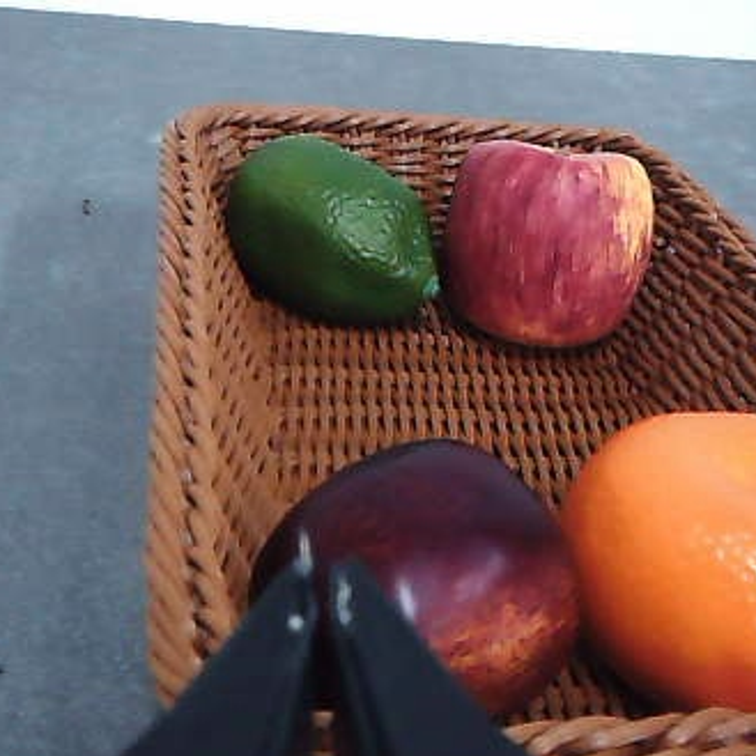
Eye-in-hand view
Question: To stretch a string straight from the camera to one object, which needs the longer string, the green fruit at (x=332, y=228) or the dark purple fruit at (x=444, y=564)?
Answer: the green fruit

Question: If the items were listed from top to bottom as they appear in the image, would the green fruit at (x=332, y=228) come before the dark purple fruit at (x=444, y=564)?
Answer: yes

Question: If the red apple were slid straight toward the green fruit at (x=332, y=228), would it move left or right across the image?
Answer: left

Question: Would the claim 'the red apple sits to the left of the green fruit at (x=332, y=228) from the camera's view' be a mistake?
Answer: yes

